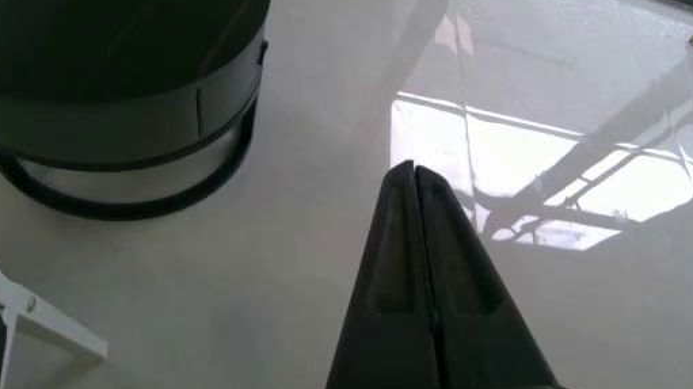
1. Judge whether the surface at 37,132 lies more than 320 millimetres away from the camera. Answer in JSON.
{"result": true}
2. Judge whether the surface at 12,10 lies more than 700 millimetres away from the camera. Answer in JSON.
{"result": false}
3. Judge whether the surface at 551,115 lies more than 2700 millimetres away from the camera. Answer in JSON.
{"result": false}
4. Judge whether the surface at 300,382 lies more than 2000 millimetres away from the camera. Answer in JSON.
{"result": false}
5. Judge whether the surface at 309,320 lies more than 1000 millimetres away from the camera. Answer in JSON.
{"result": false}
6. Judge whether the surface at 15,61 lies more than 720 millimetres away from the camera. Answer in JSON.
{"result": false}
